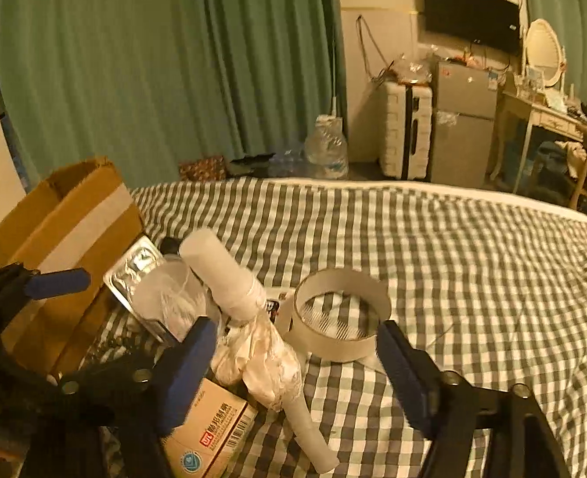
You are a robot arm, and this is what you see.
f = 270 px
How far apart are the crumpled white bag located at column 262, row 360 and point column 83, row 198 in real space, point to point? Answer in a sentence.
The Euclidean distance from the crumpled white bag located at column 262, row 360 to point column 83, row 198 measures 9.6 inches.

In terms of distance to the camera, which is greater: point column 348, row 465 or point column 369, row 284? Answer in a sentence.
Of point column 348, row 465 and point column 369, row 284, the one sitting further away is point column 369, row 284.

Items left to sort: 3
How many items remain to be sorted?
There are 3 items left to sort.

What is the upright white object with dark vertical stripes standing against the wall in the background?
A suitcase

Estimate the distance from the camera to the crumpled white bag located at column 262, row 360. Answer in a sentence.
The distance between the lens and the crumpled white bag located at column 262, row 360 is 6.1 inches.

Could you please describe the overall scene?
The scene is a bedroom in which dark gripper fingers extend over a bed covered with checkered fabric. A cardboard box, a beige ring and assorted packaging are gathered on the bed. Green curtains, a large plastic bottle, a small refrigerator and a dressing table with an oval mirror are visible in the background.

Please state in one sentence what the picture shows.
The picture shows a robotic gripper above a checkered bedspread on which a cardboard box, a ring-shaped roll and several other small items are lying.

